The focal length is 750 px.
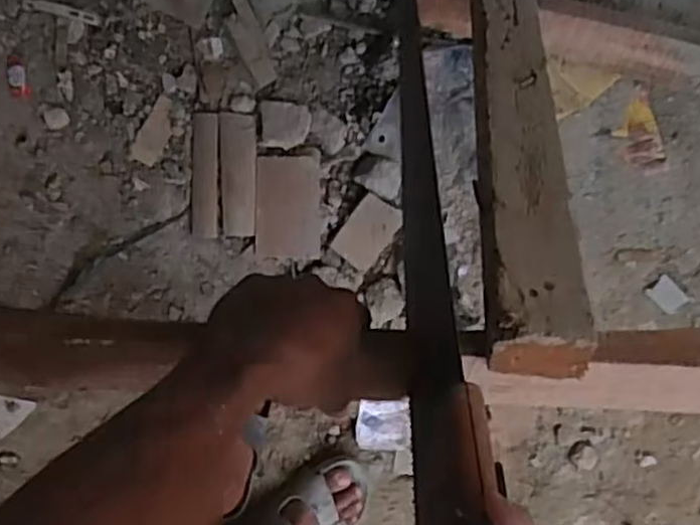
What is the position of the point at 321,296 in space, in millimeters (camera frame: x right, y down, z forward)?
(-18, 21, 456)

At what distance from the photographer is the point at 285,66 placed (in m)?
0.903

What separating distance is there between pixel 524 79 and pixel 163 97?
449 mm

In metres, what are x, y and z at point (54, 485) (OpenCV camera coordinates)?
(-0.114, 0.086, 0.279)

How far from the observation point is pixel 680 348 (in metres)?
0.518

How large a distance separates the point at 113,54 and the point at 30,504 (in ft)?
2.361

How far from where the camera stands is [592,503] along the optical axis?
1.046m

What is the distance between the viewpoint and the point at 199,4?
2.865 feet

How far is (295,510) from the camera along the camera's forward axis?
937 mm

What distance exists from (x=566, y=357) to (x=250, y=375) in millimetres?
202

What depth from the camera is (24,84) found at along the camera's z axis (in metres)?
0.872

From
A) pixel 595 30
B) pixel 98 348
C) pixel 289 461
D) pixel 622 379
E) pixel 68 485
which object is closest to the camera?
pixel 68 485

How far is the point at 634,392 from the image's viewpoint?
0.528 metres

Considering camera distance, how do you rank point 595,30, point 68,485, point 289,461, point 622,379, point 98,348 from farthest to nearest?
point 289,461 → point 595,30 → point 622,379 → point 98,348 → point 68,485

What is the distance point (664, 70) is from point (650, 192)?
0.512ft

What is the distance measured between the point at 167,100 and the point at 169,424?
0.650m

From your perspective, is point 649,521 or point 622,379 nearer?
point 622,379

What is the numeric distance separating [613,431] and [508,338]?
648 mm

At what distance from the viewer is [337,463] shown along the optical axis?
974mm

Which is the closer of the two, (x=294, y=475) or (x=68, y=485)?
(x=68, y=485)

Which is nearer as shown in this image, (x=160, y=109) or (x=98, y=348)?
(x=98, y=348)

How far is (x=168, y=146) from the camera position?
90.0cm

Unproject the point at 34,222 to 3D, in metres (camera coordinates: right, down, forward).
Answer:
(-0.389, -0.049, 0.891)
